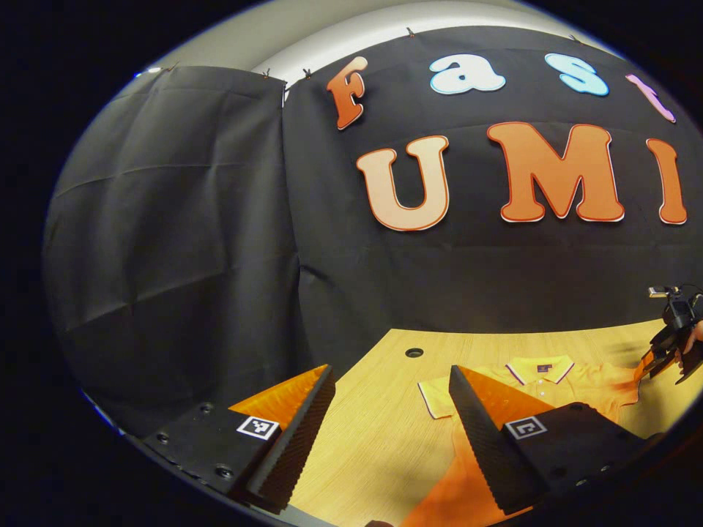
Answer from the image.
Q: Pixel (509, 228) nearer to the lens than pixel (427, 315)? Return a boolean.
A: true
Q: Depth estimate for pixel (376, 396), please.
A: 0.429m from the camera.
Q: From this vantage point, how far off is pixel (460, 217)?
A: It's about 0.559m away.
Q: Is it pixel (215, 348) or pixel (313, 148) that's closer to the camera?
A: That would be pixel (215, 348).
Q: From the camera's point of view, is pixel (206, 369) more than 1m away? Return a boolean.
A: false
